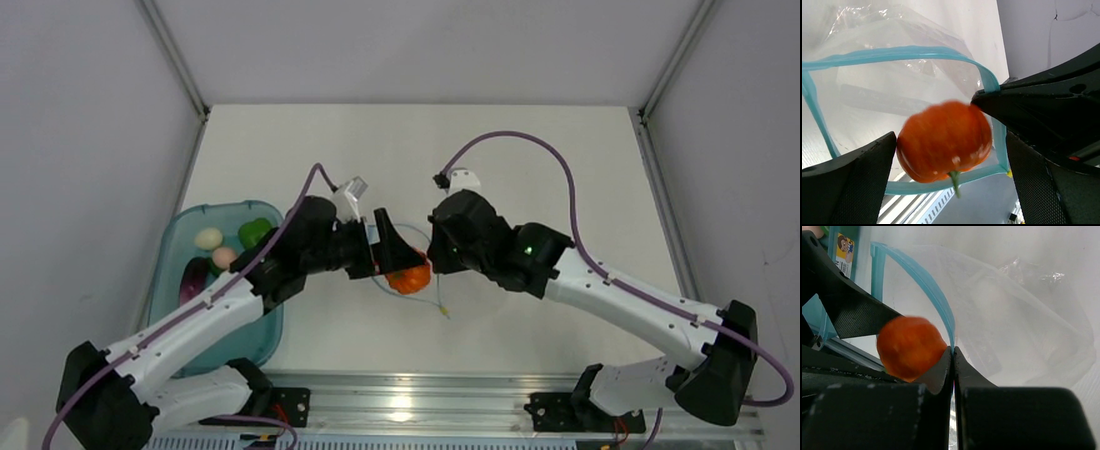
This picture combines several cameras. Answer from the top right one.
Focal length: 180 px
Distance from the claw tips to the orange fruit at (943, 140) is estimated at 2.6 cm.
